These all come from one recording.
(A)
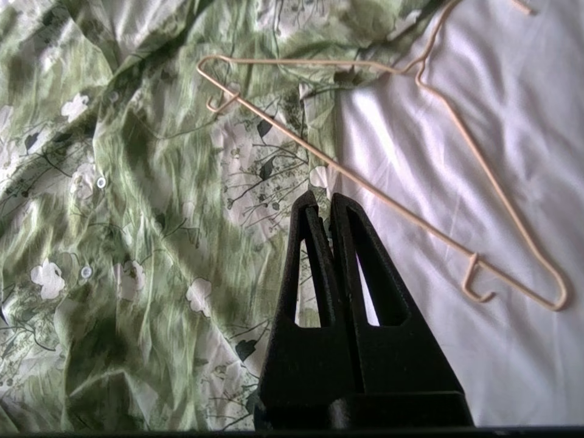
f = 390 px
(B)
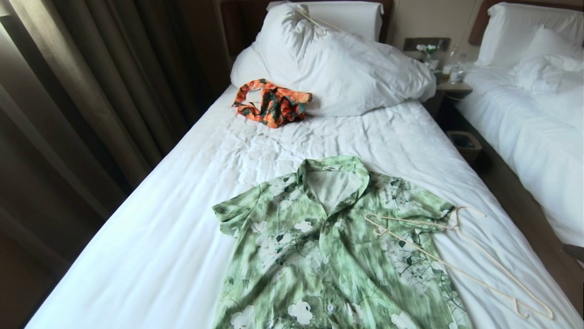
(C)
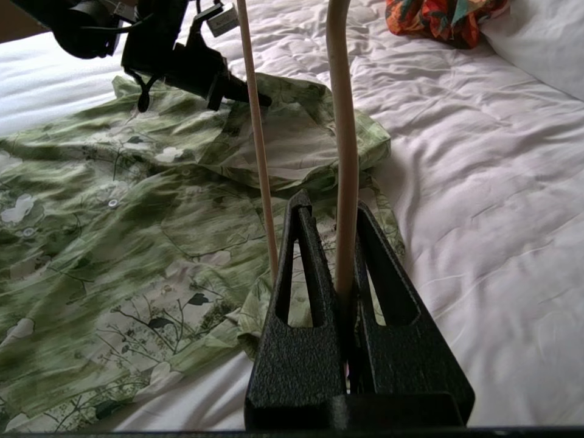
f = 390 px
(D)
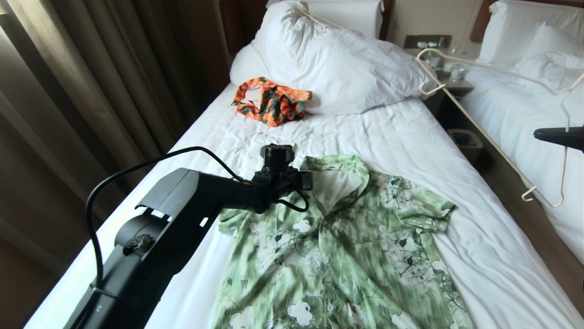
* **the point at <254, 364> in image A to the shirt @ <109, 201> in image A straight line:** 24.5 centimeters.
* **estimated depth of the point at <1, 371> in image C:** 36.1 centimeters.
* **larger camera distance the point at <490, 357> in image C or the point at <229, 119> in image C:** The point at <229, 119> in image C.
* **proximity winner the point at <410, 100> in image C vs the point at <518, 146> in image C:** The point at <518, 146> in image C.
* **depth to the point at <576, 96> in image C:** 62.2 centimeters.
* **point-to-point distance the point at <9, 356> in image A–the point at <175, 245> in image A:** 22.4 centimeters.
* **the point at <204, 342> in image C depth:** 38.0 centimeters.
